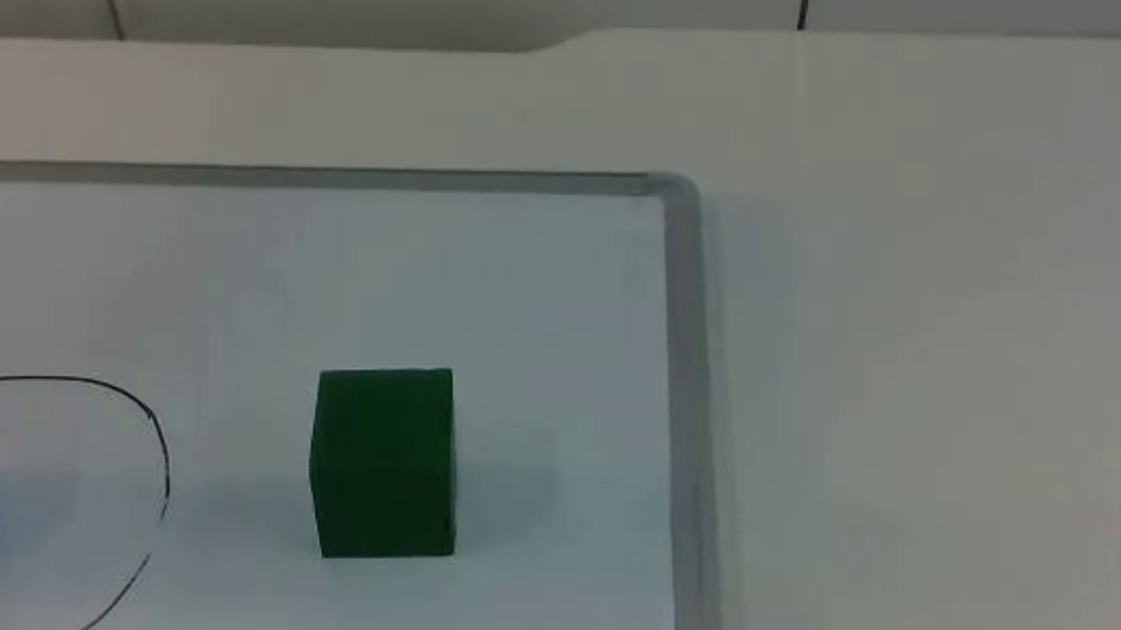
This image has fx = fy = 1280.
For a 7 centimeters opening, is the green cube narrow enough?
yes
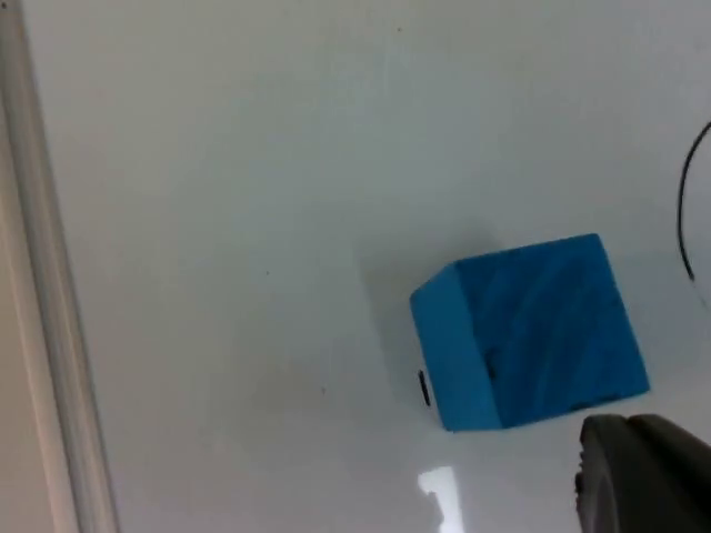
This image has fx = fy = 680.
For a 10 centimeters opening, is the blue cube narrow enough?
yes
